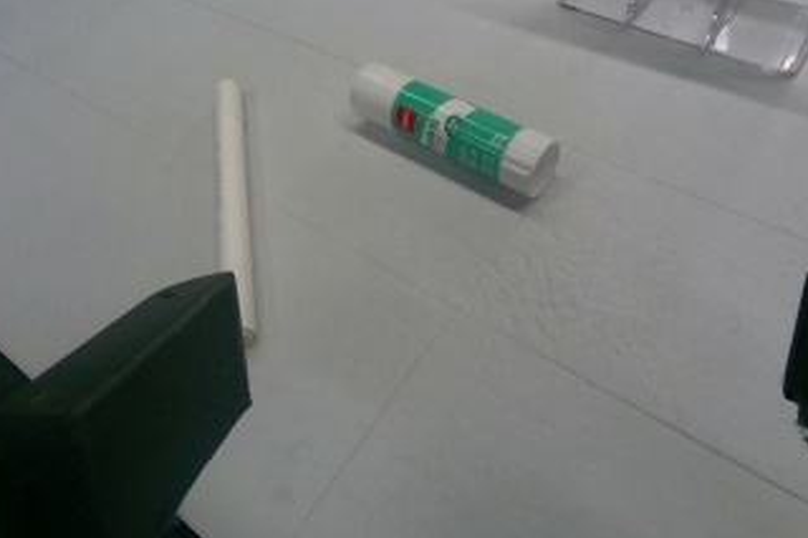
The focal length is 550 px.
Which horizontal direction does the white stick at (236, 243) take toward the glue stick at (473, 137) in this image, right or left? Right.
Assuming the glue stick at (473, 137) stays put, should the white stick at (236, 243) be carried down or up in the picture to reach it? Up.
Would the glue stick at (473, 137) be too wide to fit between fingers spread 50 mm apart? No.
